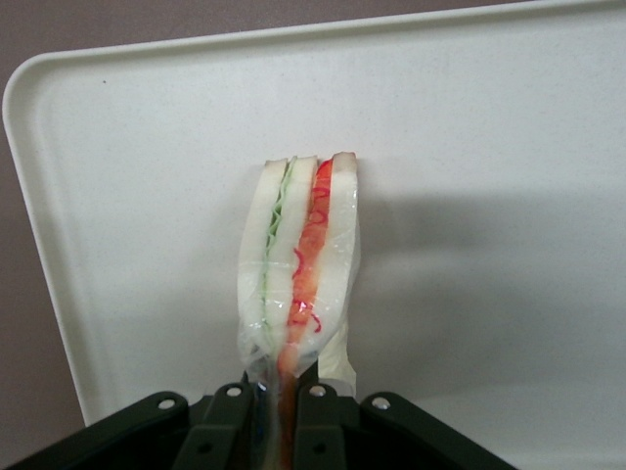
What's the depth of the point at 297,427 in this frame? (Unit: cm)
Looks like 9.5cm.
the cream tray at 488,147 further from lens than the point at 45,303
No
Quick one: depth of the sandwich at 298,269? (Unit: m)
0.146m, roughly.
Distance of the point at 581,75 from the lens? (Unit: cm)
Around 18.4cm.
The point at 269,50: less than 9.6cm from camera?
No
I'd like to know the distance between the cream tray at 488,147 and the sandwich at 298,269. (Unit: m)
The distance is about 0.123m.
